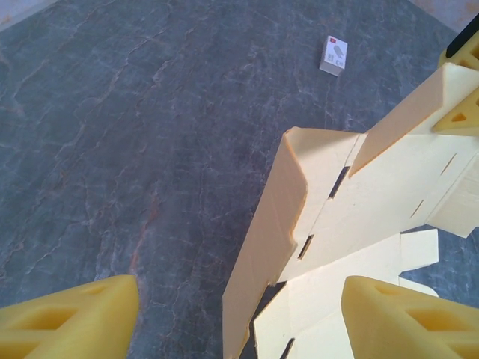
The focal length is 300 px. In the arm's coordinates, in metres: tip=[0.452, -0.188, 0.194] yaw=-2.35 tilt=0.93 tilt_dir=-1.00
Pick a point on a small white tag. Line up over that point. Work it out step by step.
Small white tag: at (334, 54)
Going straight down, the gripper lands at: (185, 308)
Offset right in the image ~ 0.179 m
Offset up in the image ~ 0.322 m
Image right, in the arm's axes = (cos(yaw), sin(yaw)) = (cos(-2.35), sin(-2.35)) = (-0.703, -0.711)
Image up, in the arm's axes = (-sin(yaw), cos(yaw)) = (0.711, -0.703)
Move = offset right * image right + offset up * image up = 0.179 * (-0.703, -0.711) + 0.322 * (0.711, -0.703) = (0.103, -0.354) m
Target = tip + move = (0.452, -0.188) + (0.103, -0.354) = (0.555, -0.542) m
Distance to move = sqrt(0.103**2 + (-0.354)**2) = 0.369 m
Lined up before moving (within 0.02 m)? 0.369 >= 0.02, so no
